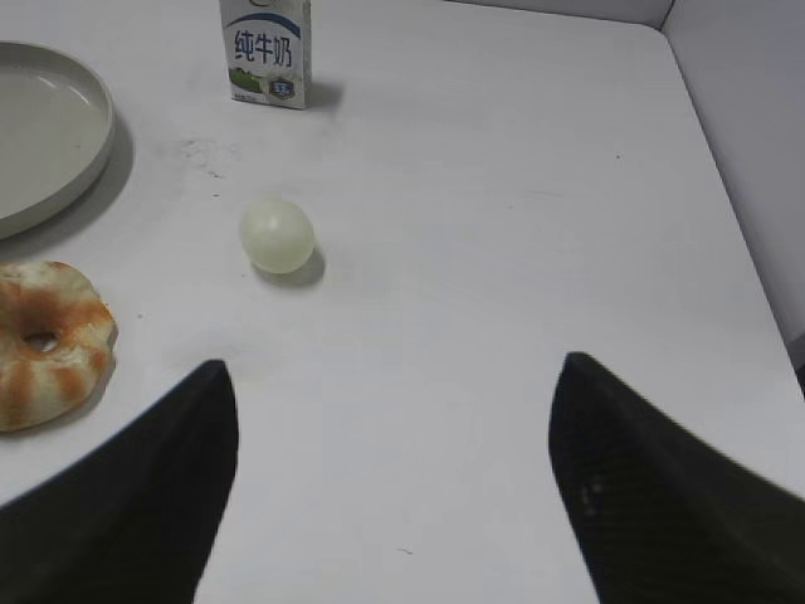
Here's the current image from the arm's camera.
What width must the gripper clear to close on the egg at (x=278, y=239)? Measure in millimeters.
45 millimeters.
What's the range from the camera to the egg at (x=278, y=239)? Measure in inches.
14.9 inches.
